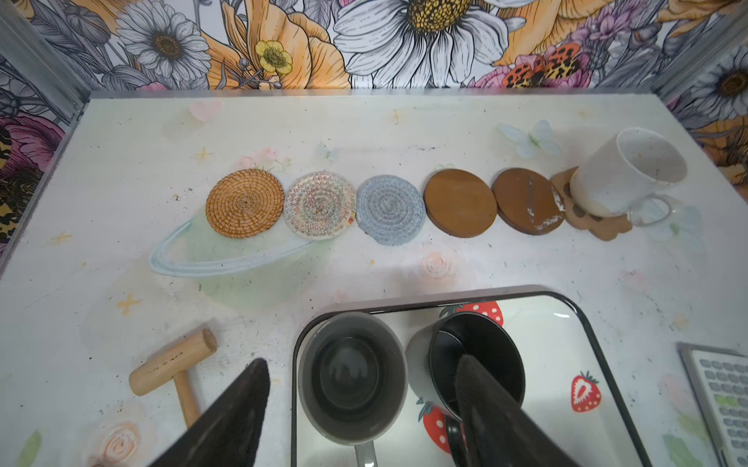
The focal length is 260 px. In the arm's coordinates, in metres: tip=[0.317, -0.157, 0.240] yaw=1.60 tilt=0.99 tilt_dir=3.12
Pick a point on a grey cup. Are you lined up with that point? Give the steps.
Grey cup: pixel (351, 376)
Spot straight below the gripper: (347, 382)
Gap right in the picture ≈ 0.004 m
Gap up in the picture ≈ 0.006 m
Picture right, in the arm's axes = (cos(yaw), sin(yaw)) = (cos(1.60), sin(1.60)) = (-0.029, 1.000)
Picture up, in the arm's axes = (-sin(yaw), cos(yaw)) = (-1.000, -0.029)
Move = gap right × picture right + gap up × picture up = 0.004 × (-0.029, 1.000) + 0.006 × (-1.000, -0.029) = (-0.006, 0.004) m
New position = tip + move = (0.317, -0.157) + (-0.006, 0.004) = (0.311, -0.153) m
Distance to move = √((-0.006)² + 0.004²) = 0.007 m
Lined up (within 0.02 m)? 0.007 < 0.02, so yes
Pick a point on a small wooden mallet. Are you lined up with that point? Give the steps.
Small wooden mallet: pixel (173, 364)
Spot straight below the gripper: (347, 382)
Gap right in the picture ≈ -0.176 m
Gap up in the picture ≈ 0.016 m
Picture right, in the arm's axes = (cos(yaw), sin(yaw)) = (cos(1.60), sin(1.60)) = (-0.029, 1.000)
Picture up, in the arm's axes = (-sin(yaw), cos(yaw)) = (-1.000, -0.029)
Move = gap right × picture right + gap up × picture up = -0.176 × (-0.029, 1.000) + 0.016 × (-1.000, -0.029) = (-0.011, -0.176) m
New position = tip + move = (0.317, -0.157) + (-0.011, -0.176) = (0.306, -0.333) m
Distance to move = √((-0.011)² + (-0.176)²) = 0.176 m
Lined up (within 0.02 m)? 0.176 ≥ 0.02, so no
